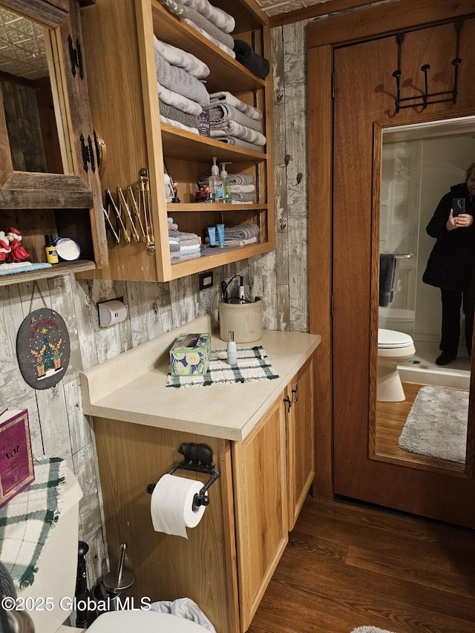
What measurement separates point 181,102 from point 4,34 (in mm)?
537

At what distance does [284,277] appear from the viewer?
89.0 inches

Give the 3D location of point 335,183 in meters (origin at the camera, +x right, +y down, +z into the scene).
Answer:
(0.45, -0.60, 2.04)

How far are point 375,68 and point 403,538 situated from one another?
2.07 m

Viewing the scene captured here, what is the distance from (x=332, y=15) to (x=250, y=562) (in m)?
2.18

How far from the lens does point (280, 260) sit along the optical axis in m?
2.26

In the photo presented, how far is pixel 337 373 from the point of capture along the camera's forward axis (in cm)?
221

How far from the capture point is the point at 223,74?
73.0 inches

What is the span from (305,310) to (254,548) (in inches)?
43.7

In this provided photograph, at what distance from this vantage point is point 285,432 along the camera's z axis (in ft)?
5.84

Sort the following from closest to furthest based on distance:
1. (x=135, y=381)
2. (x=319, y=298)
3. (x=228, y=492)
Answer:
(x=228, y=492) → (x=135, y=381) → (x=319, y=298)

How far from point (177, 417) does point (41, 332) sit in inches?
18.9

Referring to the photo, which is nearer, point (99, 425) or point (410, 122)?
point (99, 425)

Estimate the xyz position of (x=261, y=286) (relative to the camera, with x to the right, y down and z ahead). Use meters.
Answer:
(0.13, -0.15, 2.33)

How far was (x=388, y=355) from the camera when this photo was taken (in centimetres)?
210

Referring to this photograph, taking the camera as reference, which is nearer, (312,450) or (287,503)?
(287,503)

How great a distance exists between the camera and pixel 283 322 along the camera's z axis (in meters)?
2.31

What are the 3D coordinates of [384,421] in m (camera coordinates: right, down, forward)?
(0.71, 0.50, 2.17)

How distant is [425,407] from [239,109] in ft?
5.12

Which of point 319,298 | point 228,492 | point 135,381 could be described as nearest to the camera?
point 228,492

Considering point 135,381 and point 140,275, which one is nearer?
point 140,275

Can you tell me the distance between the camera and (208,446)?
4.55 feet

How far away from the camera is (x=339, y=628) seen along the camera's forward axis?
5.37ft
